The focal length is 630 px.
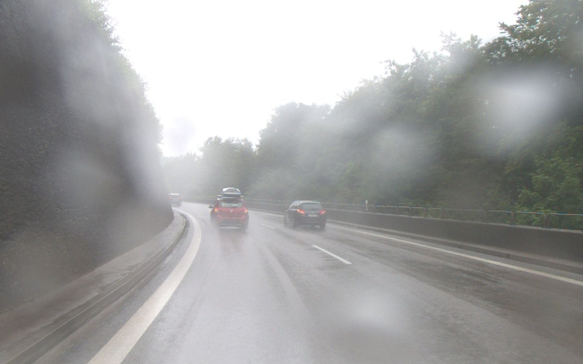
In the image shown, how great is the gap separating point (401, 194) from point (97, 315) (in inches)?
1764

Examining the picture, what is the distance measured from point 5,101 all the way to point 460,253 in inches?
552

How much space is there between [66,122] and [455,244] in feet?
45.8

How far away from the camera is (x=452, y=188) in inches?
2206

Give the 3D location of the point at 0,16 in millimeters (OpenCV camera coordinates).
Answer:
(-4543, -2470, 9832)

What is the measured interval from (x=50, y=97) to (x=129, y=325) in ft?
18.6

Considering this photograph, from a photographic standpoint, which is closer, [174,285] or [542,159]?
[174,285]

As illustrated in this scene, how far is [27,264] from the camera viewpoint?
820 cm

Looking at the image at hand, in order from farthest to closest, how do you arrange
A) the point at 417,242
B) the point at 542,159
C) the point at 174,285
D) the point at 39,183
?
the point at 542,159 → the point at 417,242 → the point at 174,285 → the point at 39,183

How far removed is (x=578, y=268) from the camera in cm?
1423

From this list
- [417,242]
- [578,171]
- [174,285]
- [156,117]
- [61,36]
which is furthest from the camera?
[156,117]

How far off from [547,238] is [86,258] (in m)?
12.3

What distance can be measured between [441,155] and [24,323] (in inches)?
1749

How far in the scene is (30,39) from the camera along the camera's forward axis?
1126 centimetres

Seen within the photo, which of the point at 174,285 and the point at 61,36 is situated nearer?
the point at 174,285

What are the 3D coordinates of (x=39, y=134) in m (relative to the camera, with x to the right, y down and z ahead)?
(-4.16, -0.74, 10.36)

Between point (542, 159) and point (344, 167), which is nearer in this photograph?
point (542, 159)

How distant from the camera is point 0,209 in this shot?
25.4ft

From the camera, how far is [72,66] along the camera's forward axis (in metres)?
14.5

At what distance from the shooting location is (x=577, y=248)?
15743 mm

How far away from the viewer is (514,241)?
19310mm

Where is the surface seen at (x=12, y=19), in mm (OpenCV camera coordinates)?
(-4581, -2548, 10335)

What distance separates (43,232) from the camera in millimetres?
9193
